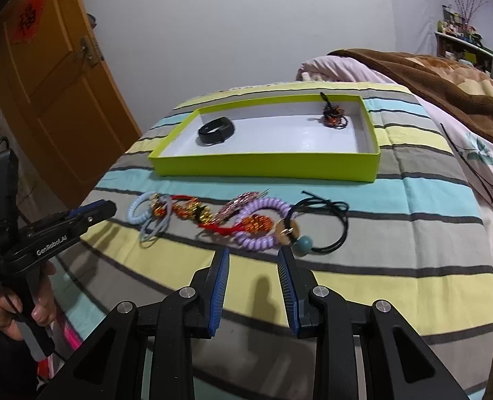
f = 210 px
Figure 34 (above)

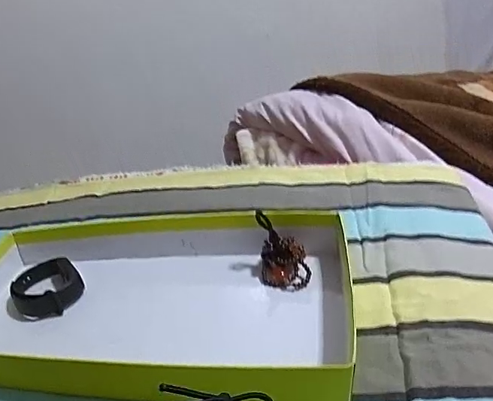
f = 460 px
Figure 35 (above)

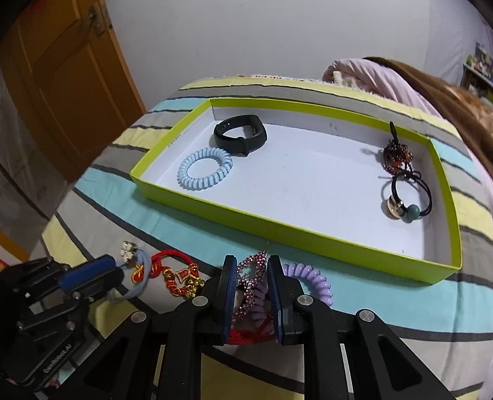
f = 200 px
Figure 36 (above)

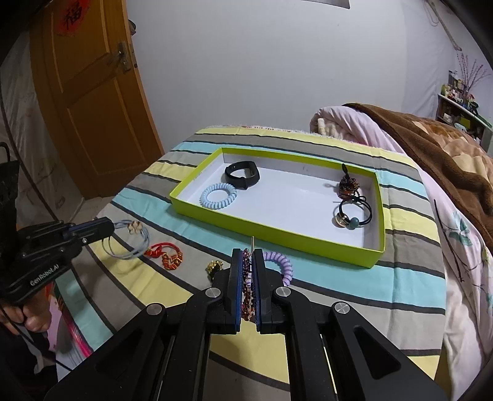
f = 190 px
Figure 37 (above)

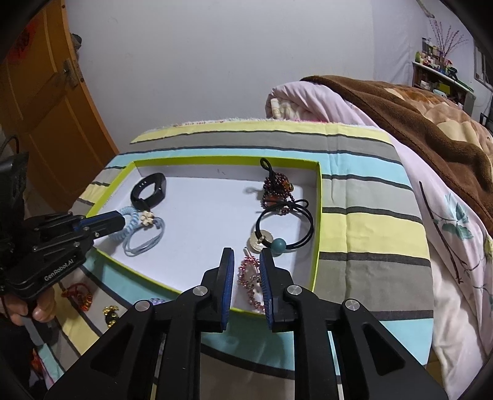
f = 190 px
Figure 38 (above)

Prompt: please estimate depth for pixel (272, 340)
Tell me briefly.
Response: Pixel (272, 340) lies at roughly 11.3 centimeters from the camera.

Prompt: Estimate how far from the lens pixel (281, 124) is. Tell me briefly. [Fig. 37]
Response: Measured from the camera, pixel (281, 124) is 129.9 centimeters away.

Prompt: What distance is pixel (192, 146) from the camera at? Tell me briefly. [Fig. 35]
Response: The range from the camera to pixel (192, 146) is 149.4 centimeters.

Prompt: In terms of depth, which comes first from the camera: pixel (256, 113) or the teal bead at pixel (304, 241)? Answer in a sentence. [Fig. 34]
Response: Between pixel (256, 113) and the teal bead at pixel (304, 241), the one that comes first in depth is the teal bead at pixel (304, 241).

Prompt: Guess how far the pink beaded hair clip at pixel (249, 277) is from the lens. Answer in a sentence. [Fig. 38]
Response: From the lens, the pink beaded hair clip at pixel (249, 277) is about 14.3 centimeters away.

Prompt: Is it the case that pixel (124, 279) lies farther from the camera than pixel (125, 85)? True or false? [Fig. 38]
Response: False.

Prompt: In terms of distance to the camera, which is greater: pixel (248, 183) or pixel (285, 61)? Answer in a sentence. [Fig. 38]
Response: Out of pixel (248, 183) and pixel (285, 61), the one further from the camera is pixel (285, 61).

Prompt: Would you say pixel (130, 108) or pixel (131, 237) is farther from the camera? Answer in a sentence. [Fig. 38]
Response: Of pixel (130, 108) and pixel (131, 237), the camera is farther from pixel (130, 108).

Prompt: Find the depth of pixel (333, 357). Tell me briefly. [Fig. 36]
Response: Pixel (333, 357) sits 4.3 centimeters from the camera.

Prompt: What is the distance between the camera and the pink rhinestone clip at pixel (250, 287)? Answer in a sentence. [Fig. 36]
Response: The z-distance from the camera to the pink rhinestone clip at pixel (250, 287) is 12.3 centimeters.

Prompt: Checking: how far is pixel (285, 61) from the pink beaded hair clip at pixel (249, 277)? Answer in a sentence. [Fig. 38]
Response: The Euclidean distance from pixel (285, 61) to the pink beaded hair clip at pixel (249, 277) measures 134.2 centimeters.

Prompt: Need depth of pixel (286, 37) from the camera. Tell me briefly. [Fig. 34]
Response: The camera sees pixel (286, 37) at a depth of 102.4 centimeters.

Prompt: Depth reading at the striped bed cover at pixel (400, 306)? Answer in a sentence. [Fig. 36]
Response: The depth at the striped bed cover at pixel (400, 306) is 9.5 centimeters.

